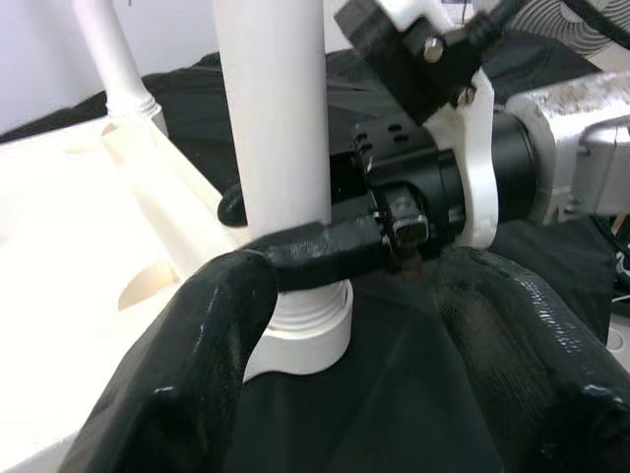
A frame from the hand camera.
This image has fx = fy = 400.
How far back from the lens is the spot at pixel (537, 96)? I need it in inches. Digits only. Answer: 6.1
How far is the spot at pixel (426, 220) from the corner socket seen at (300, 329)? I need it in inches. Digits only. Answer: 3.7
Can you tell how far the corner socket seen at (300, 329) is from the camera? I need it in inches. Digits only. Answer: 8.1
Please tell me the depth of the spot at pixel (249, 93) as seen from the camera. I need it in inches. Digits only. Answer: 5.3
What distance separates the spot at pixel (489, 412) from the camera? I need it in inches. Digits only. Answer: 2.8
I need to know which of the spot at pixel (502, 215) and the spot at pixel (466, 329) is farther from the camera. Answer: spot at pixel (502, 215)
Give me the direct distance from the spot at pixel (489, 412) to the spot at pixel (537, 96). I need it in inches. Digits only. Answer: 5.1
